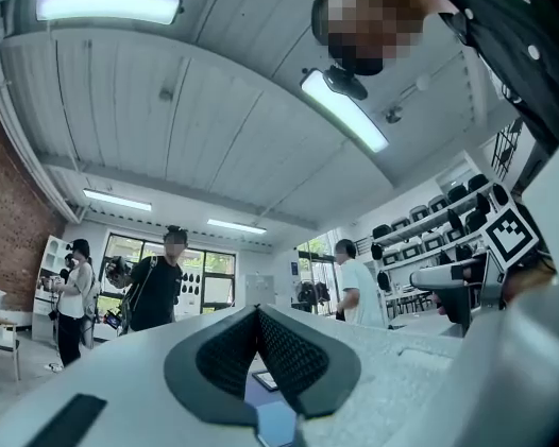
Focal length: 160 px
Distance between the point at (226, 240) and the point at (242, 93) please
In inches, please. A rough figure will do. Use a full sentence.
The point at (226, 240) and the point at (242, 93) are 151 inches apart.
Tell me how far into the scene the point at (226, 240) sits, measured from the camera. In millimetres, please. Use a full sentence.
The point at (226, 240) has a depth from the camera of 4479 millimetres.
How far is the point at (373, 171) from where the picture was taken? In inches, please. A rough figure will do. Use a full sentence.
Looking through the camera, the point at (373, 171) is about 90 inches away.
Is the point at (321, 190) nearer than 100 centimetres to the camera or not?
no
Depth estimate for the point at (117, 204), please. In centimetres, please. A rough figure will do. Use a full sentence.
The z-distance from the camera to the point at (117, 204) is 242 centimetres.
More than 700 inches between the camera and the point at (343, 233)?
no
